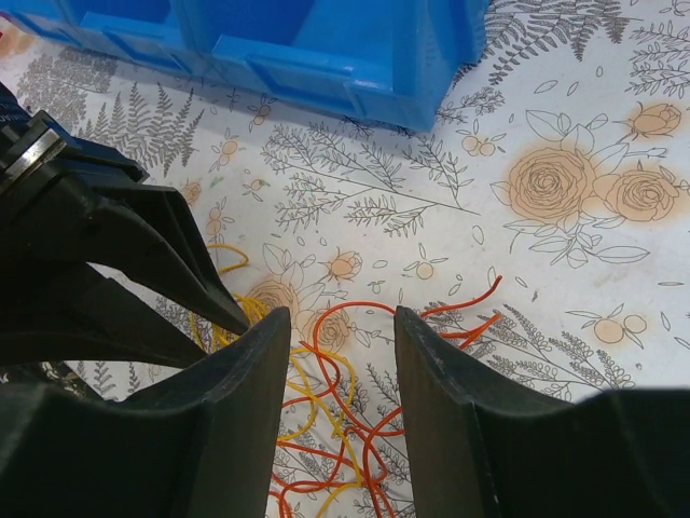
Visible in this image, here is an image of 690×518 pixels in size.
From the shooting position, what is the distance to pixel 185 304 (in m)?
0.18

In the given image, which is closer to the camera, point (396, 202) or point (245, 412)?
point (245, 412)

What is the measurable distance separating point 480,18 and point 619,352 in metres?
0.18

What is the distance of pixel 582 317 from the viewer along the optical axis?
0.19 m

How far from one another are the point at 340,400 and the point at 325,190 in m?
0.13

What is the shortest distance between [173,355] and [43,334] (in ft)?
0.19

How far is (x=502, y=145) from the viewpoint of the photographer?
0.753 feet

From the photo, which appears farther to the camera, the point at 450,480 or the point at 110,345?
the point at 110,345

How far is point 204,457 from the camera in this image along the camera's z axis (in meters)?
0.06

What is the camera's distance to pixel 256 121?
0.30 meters

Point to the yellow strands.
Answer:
(256,311)

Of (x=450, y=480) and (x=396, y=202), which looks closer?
(x=450, y=480)

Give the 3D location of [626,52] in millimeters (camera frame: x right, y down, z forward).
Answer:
(146, -110, 217)

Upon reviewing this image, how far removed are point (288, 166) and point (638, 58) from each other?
20.3 centimetres

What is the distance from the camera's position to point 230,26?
0.26 meters

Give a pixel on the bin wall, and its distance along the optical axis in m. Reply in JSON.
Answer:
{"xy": [323, 55], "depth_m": 0.220}

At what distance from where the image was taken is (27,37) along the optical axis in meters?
0.47

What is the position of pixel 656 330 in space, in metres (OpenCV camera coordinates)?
(0.135, 0.029, 0.181)

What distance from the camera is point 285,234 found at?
10.55 inches
